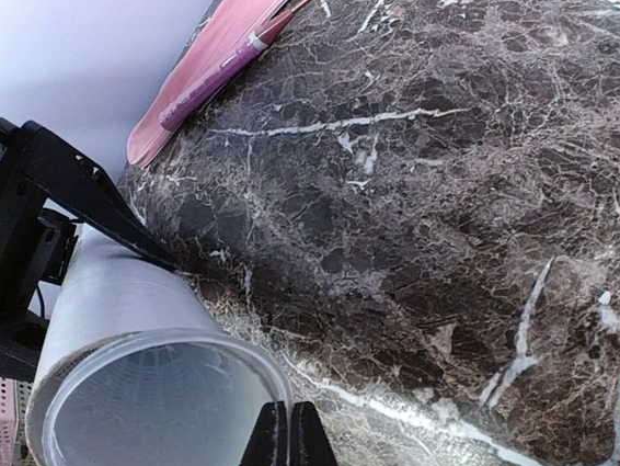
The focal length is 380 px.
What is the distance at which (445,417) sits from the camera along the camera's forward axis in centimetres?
15.5

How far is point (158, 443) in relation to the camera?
9.8 cm

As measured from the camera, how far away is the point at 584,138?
145 mm

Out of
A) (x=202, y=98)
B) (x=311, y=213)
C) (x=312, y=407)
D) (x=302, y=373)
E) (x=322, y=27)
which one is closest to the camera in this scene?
(x=312, y=407)

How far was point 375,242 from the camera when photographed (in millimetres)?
212

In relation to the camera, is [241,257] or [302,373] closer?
[302,373]

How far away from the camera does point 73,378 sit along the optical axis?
6.9 centimetres

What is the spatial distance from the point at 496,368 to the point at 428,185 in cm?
10.2

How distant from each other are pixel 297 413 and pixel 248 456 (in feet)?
0.067

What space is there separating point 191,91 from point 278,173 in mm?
199

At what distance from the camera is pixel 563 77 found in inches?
6.17

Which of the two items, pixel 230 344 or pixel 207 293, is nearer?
pixel 230 344

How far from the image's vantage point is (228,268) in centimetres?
29.6

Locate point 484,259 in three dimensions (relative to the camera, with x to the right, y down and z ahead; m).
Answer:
(0.084, 0.013, 0.167)

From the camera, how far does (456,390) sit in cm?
15.6

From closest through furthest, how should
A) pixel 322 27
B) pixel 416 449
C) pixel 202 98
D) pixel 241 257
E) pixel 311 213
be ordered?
pixel 416 449, pixel 311 213, pixel 241 257, pixel 322 27, pixel 202 98

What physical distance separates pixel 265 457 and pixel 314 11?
0.371m

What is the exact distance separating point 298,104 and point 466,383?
0.240 m

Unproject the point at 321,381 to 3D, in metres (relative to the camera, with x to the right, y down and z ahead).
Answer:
(0.007, 0.086, 0.207)

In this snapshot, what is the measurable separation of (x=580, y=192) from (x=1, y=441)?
2.654ft

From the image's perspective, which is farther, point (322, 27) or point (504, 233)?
point (322, 27)

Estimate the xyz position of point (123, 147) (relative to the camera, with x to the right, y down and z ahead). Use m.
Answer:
(-0.336, -0.155, 0.609)

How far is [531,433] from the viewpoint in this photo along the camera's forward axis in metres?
0.127
